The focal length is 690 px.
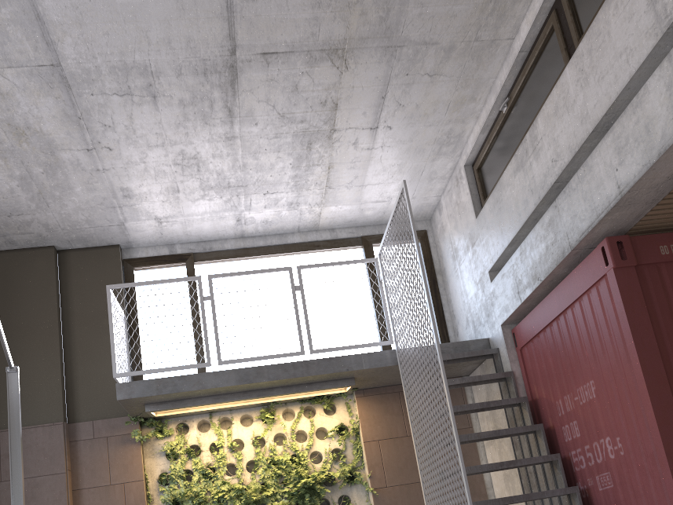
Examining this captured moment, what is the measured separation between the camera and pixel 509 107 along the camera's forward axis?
6.28m

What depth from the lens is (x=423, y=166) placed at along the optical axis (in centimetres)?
742

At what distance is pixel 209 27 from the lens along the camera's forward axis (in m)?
5.27

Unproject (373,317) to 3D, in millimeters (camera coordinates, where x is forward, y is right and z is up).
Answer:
(7945, 426, -750)

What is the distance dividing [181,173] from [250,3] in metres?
2.13

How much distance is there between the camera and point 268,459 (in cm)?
707

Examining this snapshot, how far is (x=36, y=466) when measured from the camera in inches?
260

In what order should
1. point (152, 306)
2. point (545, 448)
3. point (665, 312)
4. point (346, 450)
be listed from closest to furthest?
point (665, 312) < point (545, 448) < point (346, 450) < point (152, 306)

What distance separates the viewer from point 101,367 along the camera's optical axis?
7.24 m

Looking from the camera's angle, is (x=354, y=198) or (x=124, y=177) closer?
(x=124, y=177)

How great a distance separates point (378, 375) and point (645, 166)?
138 inches

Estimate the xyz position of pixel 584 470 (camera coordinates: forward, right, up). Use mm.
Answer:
(5292, 1990, -1723)

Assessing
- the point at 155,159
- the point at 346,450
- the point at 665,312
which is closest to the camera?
the point at 665,312

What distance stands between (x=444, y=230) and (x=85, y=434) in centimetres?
451

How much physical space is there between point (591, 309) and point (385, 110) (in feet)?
8.52

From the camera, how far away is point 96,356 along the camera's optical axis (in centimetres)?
728

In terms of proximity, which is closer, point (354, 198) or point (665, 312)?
point (665, 312)

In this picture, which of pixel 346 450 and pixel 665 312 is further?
pixel 346 450

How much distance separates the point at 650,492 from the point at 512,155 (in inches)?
122

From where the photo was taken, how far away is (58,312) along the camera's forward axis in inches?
290

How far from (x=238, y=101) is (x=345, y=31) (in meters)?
1.10

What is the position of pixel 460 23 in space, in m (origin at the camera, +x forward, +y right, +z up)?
(5.65, 0.95, 1.72)

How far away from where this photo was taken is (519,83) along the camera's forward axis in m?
6.03
